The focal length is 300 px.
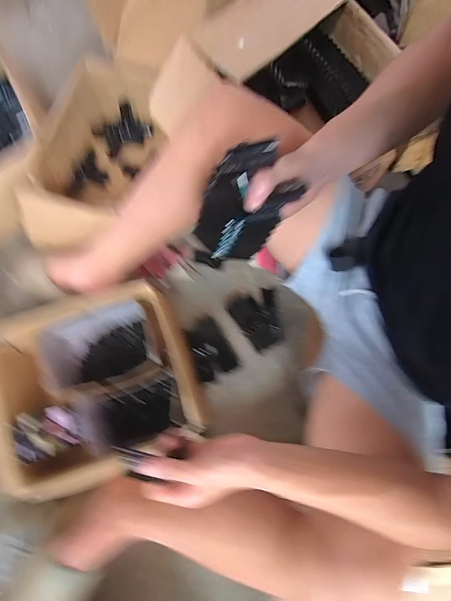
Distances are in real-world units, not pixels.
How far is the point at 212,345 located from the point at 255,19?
0.601 metres

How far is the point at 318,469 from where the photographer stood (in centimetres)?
32.2

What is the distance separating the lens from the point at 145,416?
1.890ft

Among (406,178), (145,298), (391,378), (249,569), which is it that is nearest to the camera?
(249,569)

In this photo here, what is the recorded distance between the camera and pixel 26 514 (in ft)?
1.642

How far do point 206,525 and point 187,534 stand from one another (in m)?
0.035

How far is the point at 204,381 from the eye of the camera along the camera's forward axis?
0.631 metres

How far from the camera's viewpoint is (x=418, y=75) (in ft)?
1.193

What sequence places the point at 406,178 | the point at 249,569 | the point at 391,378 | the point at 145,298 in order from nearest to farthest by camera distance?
the point at 249,569
the point at 391,378
the point at 145,298
the point at 406,178

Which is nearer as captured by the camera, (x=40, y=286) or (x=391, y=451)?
(x=391, y=451)

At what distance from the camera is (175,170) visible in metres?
0.522

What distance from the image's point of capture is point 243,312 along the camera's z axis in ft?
2.167

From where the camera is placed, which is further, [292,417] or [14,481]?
[292,417]

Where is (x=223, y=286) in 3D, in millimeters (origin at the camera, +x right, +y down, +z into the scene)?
(-5, -26, 706)

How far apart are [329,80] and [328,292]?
1.420 feet

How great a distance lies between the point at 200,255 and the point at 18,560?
2.141ft

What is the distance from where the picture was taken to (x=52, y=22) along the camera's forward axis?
120.5 cm

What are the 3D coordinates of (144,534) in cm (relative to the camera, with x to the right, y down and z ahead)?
(-12.9, 37.7, 43.8)

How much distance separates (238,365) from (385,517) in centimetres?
38.2

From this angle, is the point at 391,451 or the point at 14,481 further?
the point at 14,481

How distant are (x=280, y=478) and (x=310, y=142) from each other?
15.14 inches

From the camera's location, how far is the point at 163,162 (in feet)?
1.704

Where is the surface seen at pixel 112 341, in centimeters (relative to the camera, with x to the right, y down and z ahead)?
(-25.1, 9.6, 65.3)
